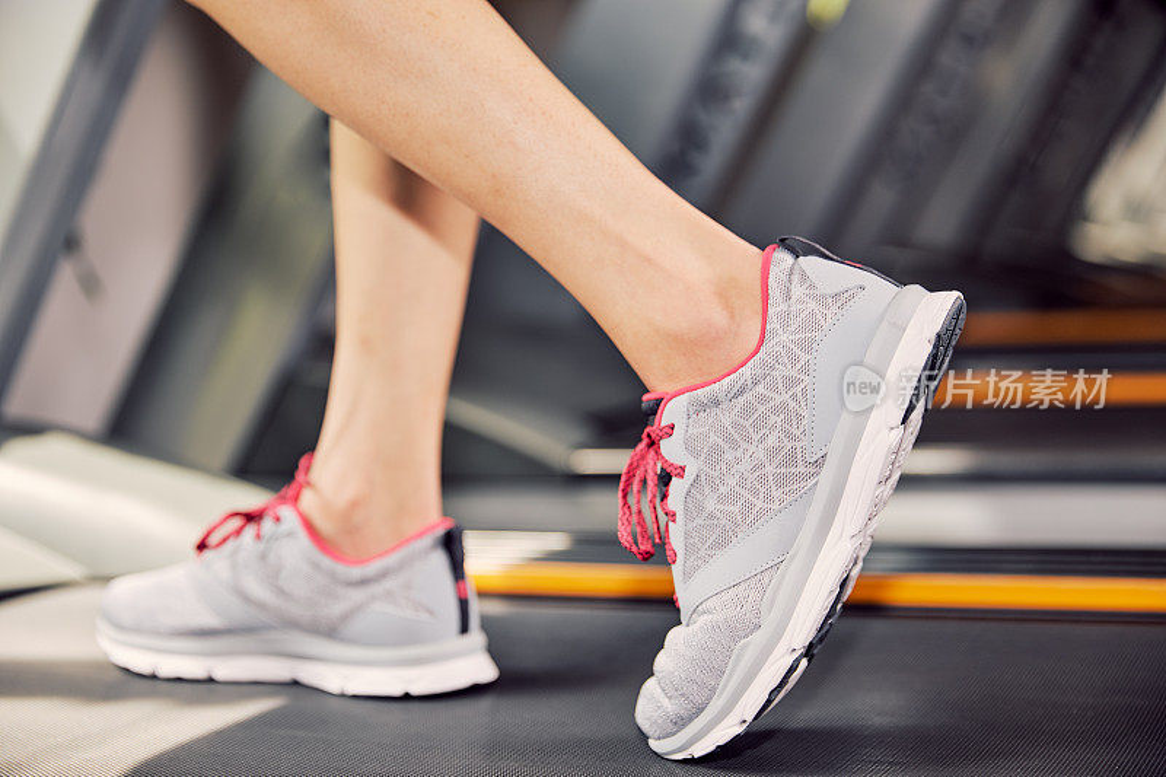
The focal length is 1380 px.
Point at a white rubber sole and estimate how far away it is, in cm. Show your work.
Location: (837, 545)
Edge pixels: (701, 755), (955, 292)
Size in the image = √((955 - 701)² + (755 - 292)²) = 528 px
Real size ≈ 24.4 cm
Depth = focal length × real size / size in the image = 1380 × 24.4 / 528 = 63.8 cm
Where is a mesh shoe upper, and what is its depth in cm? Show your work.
Location: (749, 474)
Edge pixels: (658, 736), (824, 260)
Size in the image = √((824 - 658)² + (736 - 260)²) = 504 px
Real size ≈ 23.8 cm
Depth = focal length × real size / size in the image = 1380 × 23.8 / 504 = 65.2 cm
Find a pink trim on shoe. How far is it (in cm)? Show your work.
Location: (745, 360)
Edge pixels: (658, 423), (777, 247)
Size in the image = √((777 - 658)² + (423 - 247)²) = 212 px
Real size ≈ 10.2 cm
Depth = focal length × real size / size in the image = 1380 × 10.2 / 212 = 66.4 cm
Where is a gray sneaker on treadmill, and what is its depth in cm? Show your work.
Location: (777, 483)
Edge pixels: (663, 754), (869, 273)
Size in the image = √((869 - 663)² + (754 - 273)²) = 523 px
Real size ≈ 24.5 cm
Depth = focal length × real size / size in the image = 1380 × 24.5 / 523 = 64.6 cm
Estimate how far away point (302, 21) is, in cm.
62.3
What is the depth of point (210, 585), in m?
0.81
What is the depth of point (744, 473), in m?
0.65
